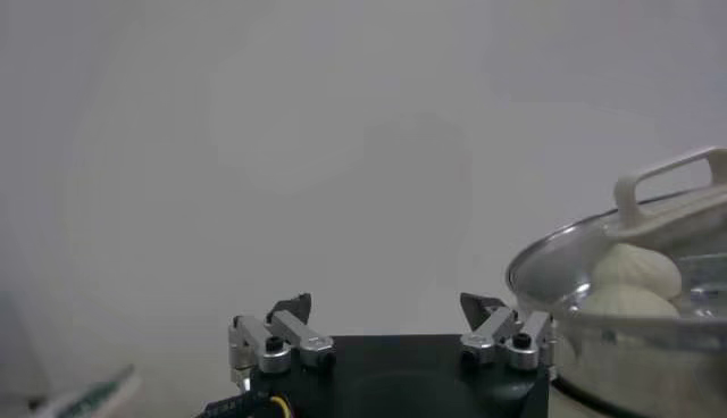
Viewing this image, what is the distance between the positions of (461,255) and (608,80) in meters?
0.373

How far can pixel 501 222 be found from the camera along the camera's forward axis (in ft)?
2.033

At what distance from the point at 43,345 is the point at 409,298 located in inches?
24.39

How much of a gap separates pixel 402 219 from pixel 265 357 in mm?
481

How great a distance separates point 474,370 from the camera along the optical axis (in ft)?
0.480

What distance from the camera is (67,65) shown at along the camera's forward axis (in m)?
0.600

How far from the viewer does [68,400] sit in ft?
2.053

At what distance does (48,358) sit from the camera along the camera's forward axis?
2.040 feet

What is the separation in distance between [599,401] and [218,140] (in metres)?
0.590

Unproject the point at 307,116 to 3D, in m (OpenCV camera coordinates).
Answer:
(-0.097, -0.156, 0.608)

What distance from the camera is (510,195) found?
2.026 ft

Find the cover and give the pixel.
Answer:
(626,202)

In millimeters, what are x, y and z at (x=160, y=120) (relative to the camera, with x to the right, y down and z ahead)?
(-337, -149, 606)

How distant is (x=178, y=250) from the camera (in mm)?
616

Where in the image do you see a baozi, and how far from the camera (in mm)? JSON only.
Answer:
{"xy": [633, 278], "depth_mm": 338}

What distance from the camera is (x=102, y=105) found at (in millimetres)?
604

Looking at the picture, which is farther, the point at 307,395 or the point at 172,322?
the point at 172,322

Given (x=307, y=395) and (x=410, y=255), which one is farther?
(x=410, y=255)
